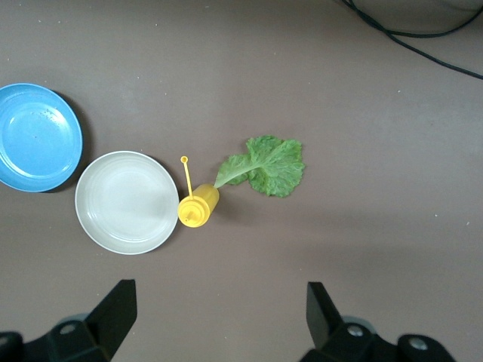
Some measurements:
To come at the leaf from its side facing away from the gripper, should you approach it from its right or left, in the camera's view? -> Right
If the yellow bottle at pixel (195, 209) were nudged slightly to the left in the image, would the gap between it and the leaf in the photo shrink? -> No
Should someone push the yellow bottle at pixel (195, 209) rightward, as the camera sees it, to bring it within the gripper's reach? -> Yes
